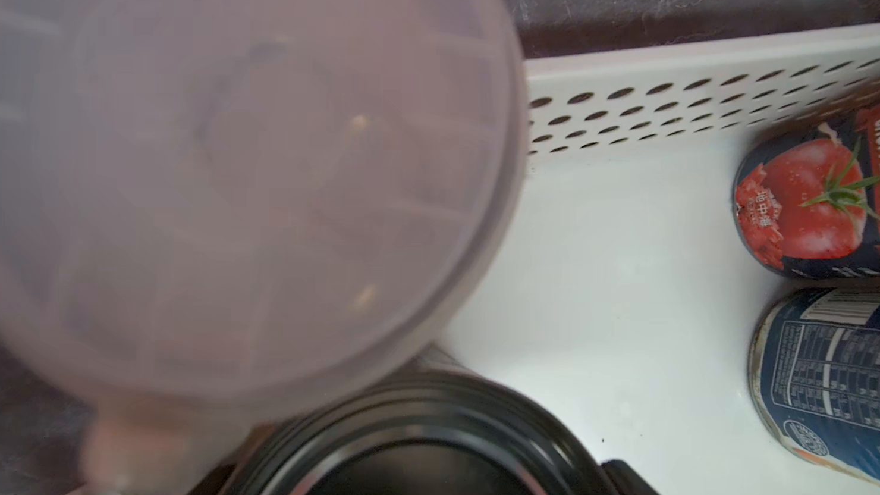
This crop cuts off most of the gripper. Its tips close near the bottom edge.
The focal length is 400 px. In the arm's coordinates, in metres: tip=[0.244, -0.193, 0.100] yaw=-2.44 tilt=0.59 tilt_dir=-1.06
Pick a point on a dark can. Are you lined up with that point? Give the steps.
Dark can: at (863, 196)
Where the gripper would land: (417, 483)
Error right in the picture ≈ 0.181 m
Error up in the picture ≈ 0.079 m
Picture right, in the arm's axes = (cos(yaw), sin(yaw)) = (cos(-2.44), sin(-2.44)) = (-0.764, -0.645)
Picture up, in the arm's axes = (-sin(yaw), cos(yaw)) = (0.645, -0.764)
Move = error right · picture right + error up · picture up = 0.181 · (-0.764, -0.645) + 0.079 · (0.645, -0.764) = (-0.087, -0.177) m
Goal = tip + move = (0.244, -0.193) + (-0.087, -0.177) = (0.157, -0.370) m
Distance to move = √((-0.087)² + (-0.177)²) = 0.197 m
Lined up (within 0.02 m)? 0.197 ≥ 0.02, so no
